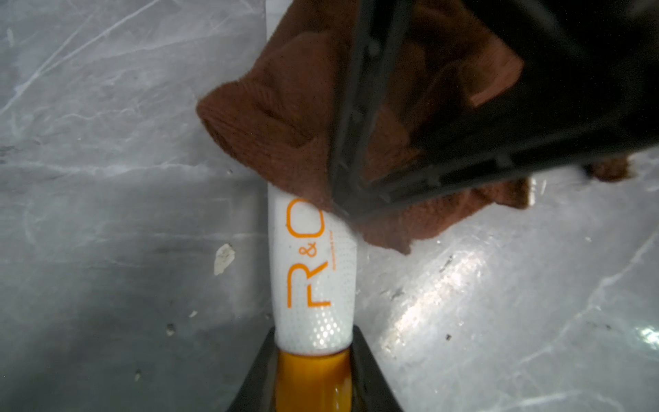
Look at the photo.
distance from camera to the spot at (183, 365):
0.100 meters
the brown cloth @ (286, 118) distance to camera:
0.076 meters
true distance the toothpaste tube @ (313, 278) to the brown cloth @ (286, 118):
0.052 meters
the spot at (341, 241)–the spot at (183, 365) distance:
0.086 meters
